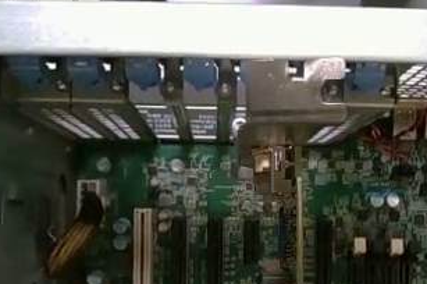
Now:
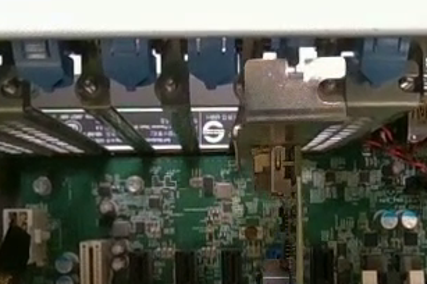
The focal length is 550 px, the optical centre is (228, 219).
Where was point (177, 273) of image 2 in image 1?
[208, 236]
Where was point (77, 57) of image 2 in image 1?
[162, 66]
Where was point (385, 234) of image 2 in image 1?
[374, 211]
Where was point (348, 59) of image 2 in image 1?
[345, 73]
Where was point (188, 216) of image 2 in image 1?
[218, 192]
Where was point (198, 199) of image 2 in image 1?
[226, 179]
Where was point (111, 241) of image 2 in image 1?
[157, 210]
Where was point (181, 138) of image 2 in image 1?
[217, 130]
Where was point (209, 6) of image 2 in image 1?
[262, 41]
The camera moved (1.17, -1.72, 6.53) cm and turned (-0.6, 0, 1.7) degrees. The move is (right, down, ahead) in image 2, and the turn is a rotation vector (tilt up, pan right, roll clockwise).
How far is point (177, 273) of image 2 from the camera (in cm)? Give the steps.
In image 1: (208, 236)
Lens distortion: small
Without the rotation = (208, 236) rotated by (0.6, 0, -1.7) degrees = (208, 231)
Shift in y = 231 - 273 = -42 px
Pixels from centre = 231 - 219 = 12 px
Depth = (focal length × move down - pixels from centre × move ahead) / shift = (550 × (-1.72) - 12 × 6.53) / (-42) = (-946 - 78.36) / (-42) = -1024.36 / (-42) = 24.4 cm
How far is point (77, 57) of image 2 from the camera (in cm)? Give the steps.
In image 1: (162, 66)
Lens distortion: small
Without the rotation = (162, 66) rotated by (0.6, 0, -1.7) degrees = (157, 62)
Shift in x = 157 - 77 = 80 px
Pixels from centre = 157 - 228 = -71 px
Depth = (focal length × move right - pixels from centre × move ahead) / shift = (550 × 1.17 - (-71) × 6.53) / 80 = (643.5 - (-463.63)) / 80 = 1107.13 / 80 = 13.8 cm
